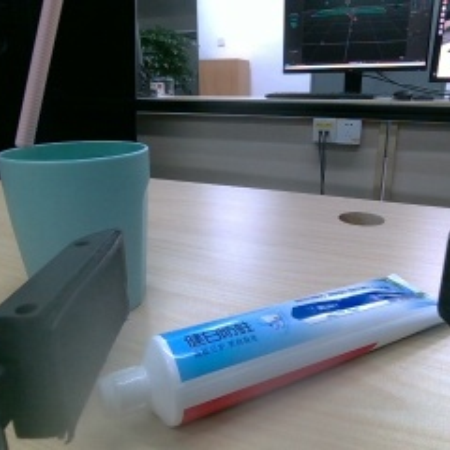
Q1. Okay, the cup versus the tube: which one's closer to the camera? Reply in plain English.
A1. Between the cup and the tube, the one closer to the camera is the tube.

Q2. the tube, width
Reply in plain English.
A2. The real width of the tube is roughly 1.4 inches.

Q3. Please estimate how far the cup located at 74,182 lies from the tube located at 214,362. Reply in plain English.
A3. Straight-line distance, the cup located at 74,182 to the tube located at 214,362: 4.6 inches.

